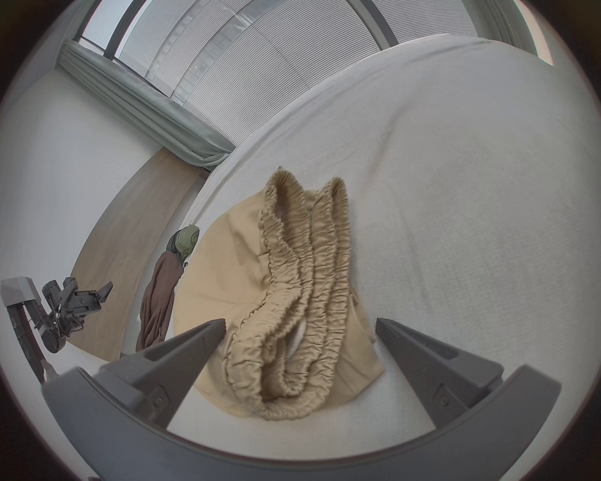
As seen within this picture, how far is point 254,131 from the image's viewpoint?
3.502ft

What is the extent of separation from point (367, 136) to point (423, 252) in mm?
157

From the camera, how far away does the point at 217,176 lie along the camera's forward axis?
2.690ft

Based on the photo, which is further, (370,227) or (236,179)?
(236,179)

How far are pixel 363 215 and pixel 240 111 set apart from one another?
1322 millimetres

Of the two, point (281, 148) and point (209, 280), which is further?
point (281, 148)

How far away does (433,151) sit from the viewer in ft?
0.34

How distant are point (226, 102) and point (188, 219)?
0.89 metres

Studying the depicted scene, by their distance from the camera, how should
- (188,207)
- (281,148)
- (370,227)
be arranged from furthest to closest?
1. (188,207)
2. (281,148)
3. (370,227)

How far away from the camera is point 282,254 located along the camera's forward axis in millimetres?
104

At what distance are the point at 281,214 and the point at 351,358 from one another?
103 mm

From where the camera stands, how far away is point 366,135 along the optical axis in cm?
16.9

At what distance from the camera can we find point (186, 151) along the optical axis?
0.96 metres

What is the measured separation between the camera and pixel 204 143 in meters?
1.00

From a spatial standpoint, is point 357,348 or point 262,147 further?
point 262,147

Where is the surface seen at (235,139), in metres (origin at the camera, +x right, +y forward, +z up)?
(-0.512, 1.111, 0.810)

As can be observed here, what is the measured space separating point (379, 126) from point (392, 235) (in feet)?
0.51

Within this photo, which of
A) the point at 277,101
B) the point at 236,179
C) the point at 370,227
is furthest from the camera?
the point at 277,101

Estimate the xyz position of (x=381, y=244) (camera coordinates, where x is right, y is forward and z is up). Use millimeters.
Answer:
(54, 102, -2)

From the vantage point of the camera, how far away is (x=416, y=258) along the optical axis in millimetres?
83

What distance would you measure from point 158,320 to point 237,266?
16.32 inches

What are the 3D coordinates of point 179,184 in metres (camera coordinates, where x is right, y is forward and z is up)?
(-0.890, 0.987, 0.417)

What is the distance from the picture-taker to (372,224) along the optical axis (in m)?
0.11
